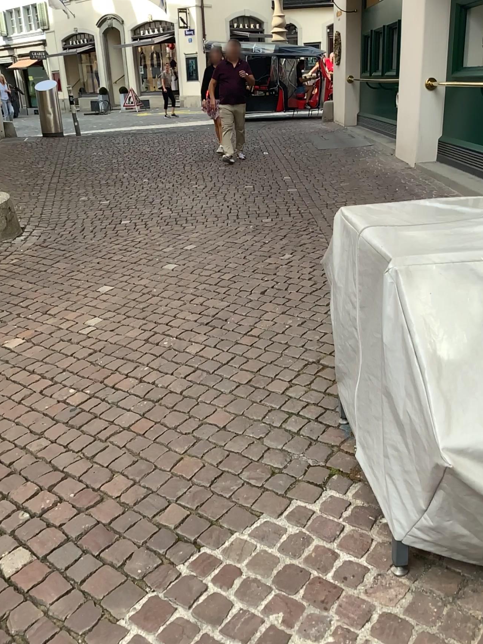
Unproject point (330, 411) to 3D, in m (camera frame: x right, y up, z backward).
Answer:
(0.38, -0.38, -2.53)

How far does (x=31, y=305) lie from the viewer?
4.19 m

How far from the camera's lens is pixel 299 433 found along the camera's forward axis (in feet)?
7.93

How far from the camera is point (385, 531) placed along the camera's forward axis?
73.2 inches

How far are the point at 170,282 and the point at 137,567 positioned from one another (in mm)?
2552

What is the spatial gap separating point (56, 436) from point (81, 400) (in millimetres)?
293

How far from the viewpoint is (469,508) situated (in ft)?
4.72

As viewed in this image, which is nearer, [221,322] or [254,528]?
[254,528]

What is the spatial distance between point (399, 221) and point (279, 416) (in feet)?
3.74

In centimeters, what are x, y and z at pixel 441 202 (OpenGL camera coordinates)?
(58, 35, -172)

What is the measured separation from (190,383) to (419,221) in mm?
1553

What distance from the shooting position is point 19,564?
1.95 m

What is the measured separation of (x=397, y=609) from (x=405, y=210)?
1112 millimetres

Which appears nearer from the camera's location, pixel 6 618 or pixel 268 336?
pixel 6 618

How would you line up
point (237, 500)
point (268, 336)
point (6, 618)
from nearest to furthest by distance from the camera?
point (6, 618)
point (237, 500)
point (268, 336)

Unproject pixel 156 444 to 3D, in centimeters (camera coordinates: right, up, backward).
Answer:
(-35, -51, -248)

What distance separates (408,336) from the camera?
4.57ft

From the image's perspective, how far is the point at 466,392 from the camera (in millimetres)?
1318

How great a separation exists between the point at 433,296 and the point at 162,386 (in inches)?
68.1

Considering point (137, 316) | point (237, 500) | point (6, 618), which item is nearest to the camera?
point (6, 618)

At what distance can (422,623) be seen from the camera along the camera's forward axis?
61.6 inches

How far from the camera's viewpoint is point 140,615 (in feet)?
5.58
